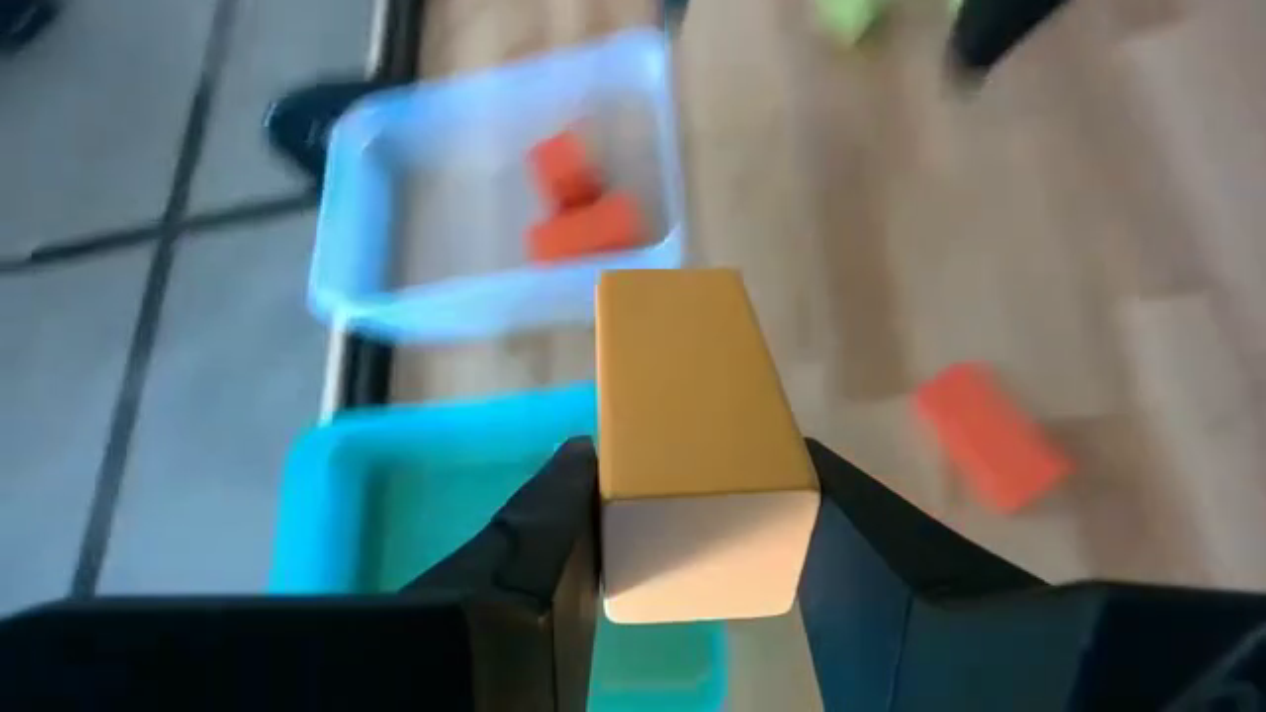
The real width of the long orange block at <691, 386> is roughly 2.9 centimeters.
The physical length of the long orange block at <691, 386> comes to roughly 6.6 centimeters.
Of the teal bin at <428, 503> and the long orange block at <691, 386>, the one in front from the camera's view is the long orange block.
